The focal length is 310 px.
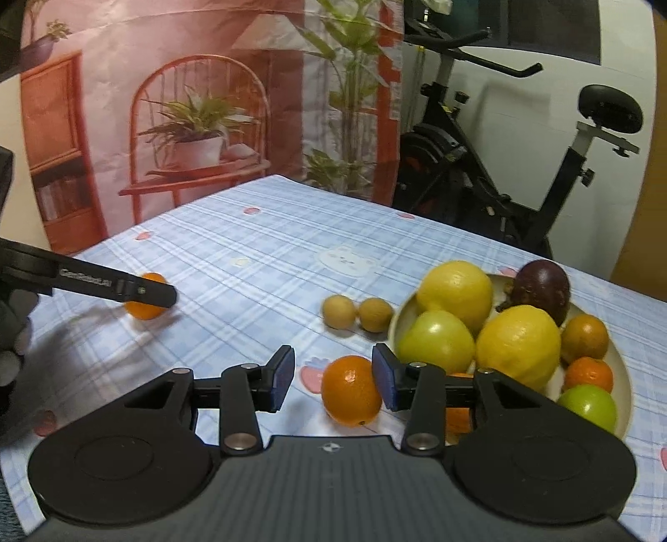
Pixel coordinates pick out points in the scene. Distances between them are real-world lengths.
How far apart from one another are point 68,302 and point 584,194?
132.4cm

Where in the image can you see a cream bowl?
[621,367]

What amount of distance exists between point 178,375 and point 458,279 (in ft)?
0.560

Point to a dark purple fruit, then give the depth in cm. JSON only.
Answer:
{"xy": [541, 288], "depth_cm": 18.5}

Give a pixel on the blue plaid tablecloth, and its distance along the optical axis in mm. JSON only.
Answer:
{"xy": [259, 234], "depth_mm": 362}

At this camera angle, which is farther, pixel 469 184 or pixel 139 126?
pixel 469 184

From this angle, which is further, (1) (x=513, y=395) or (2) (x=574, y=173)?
(2) (x=574, y=173)

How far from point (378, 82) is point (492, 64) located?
18.48 inches

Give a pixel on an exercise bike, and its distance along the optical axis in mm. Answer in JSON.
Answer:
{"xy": [467, 154], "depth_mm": 930}

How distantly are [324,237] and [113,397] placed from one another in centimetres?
27.1

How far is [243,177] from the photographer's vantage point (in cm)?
86.6

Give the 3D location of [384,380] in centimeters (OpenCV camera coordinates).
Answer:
(2.0, 3.6, 10.4)

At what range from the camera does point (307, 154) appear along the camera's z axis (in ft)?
3.045

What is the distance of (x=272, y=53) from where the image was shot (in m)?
0.707

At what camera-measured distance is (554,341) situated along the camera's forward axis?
0.141m

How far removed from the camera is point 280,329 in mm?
227

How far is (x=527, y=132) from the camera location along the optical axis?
0.915 meters

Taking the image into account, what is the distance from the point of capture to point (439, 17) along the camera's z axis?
1.087 metres

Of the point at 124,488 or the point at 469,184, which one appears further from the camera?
the point at 469,184

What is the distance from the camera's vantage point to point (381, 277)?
0.289 meters

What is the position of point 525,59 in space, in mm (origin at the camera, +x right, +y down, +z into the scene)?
(741, -812, 785)
